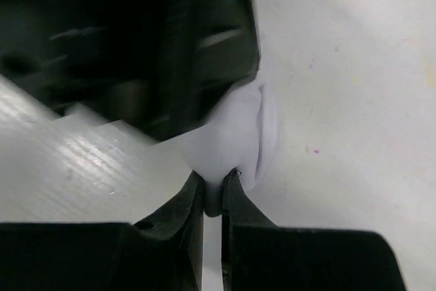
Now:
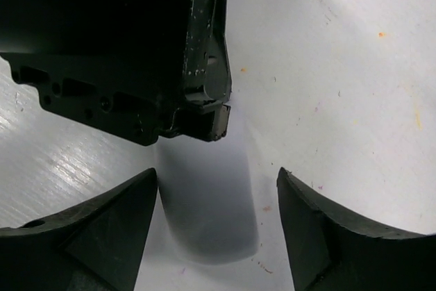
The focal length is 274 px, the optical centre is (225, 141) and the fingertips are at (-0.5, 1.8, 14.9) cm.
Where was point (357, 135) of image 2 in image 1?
[356, 93]
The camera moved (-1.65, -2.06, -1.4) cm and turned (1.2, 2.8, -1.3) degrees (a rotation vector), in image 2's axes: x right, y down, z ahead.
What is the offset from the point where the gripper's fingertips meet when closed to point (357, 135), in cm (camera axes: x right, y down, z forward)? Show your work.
Same point in image 1: (356, 93)
Lens distortion: small
Without the rotation = (356, 93) rotated by (-1.2, -2.8, 1.3) degrees = (340, 103)
Disparity in y = 103 - 135 = -32 px
Pixels from centre = 103 - 141 = -38 px
Depth = (focal length · move down - pixels from centre · move ahead) / disparity = (274 · (-2.06) - (-38) · (-1.4)) / (-32) = (-564.44 - 53.2) / (-32) = -617.64 / (-32) = 19.3 cm
Right of the camera = (x - centre x) · depth / focal length = (357 - 225) · 19.3 / 274 = 9.3 cm
Down from the camera = (y - centre y) · depth / focal length = (135 - 141) · 19.3 / 274 = -0.4 cm
From the fingertips = (right, down, depth) - fingertips = (9.3, -0.4, 19.3) - (-0.5, 1.8, 14.9) = (9.8, -2.2, 4.4) cm
If I closed now, would that point be between the fingertips? no
